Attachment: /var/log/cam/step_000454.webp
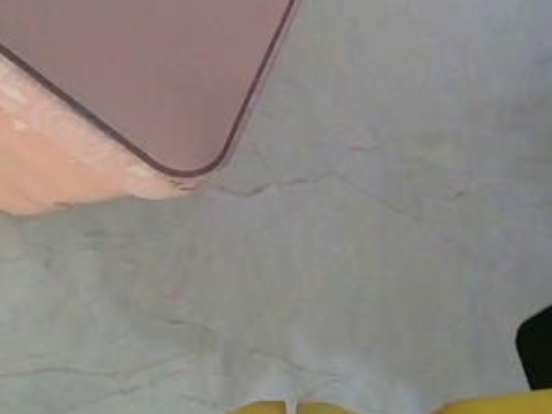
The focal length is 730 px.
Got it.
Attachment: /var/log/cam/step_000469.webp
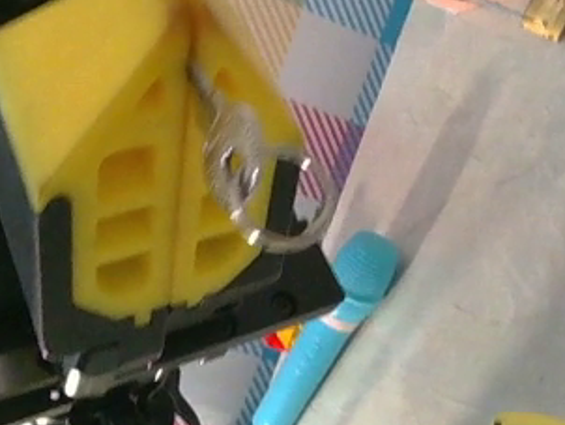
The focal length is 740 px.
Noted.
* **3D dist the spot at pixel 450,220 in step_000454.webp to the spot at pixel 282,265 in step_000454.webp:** 11.9 centimetres.
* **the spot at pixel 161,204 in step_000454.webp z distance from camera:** 25.4 centimetres.
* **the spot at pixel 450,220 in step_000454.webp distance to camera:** 37.1 centimetres.
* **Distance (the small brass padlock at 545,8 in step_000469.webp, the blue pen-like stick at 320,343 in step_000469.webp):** 28.3 centimetres.
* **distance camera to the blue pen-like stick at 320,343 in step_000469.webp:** 57.1 centimetres.
